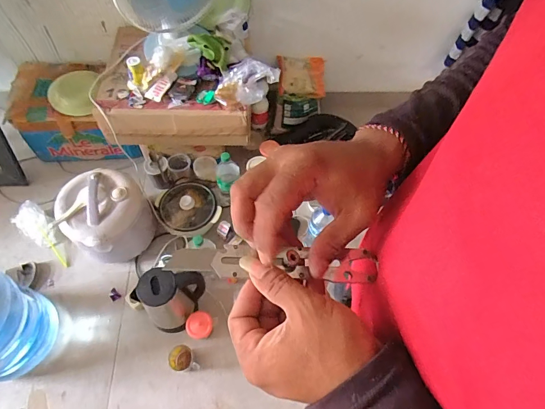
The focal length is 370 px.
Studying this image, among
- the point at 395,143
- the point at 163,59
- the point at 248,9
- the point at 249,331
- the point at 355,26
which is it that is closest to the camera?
the point at 249,331

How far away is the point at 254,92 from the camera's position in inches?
42.50

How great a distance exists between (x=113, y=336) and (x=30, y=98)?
88.0cm

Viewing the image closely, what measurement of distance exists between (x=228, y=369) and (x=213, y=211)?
0.509 metres

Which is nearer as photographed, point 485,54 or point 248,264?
point 248,264

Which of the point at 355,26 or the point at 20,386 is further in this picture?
the point at 355,26

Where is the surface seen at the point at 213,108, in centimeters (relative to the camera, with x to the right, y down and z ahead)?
(-17.5, -28.7, 109.4)

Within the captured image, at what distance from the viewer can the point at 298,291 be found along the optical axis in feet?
0.800

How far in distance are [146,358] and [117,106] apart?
0.761 m

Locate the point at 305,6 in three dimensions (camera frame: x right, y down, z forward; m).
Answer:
(0.113, -0.667, 1.237)

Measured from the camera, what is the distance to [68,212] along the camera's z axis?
1.079 m

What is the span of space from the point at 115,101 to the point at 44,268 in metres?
0.629

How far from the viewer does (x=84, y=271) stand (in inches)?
49.49

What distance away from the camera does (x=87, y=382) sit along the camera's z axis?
1.077m

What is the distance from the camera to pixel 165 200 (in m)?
1.293

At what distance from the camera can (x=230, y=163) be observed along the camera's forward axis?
1.303 metres

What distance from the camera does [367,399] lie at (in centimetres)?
21.0

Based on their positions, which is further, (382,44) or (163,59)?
(382,44)

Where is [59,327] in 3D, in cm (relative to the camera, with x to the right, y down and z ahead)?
(-65.5, 37.8, 113.1)

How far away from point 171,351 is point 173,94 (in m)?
0.765

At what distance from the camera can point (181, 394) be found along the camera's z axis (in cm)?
105.6

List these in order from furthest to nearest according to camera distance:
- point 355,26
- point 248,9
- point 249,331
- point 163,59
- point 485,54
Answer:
point 355,26, point 248,9, point 163,59, point 485,54, point 249,331

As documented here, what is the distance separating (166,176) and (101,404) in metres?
0.742
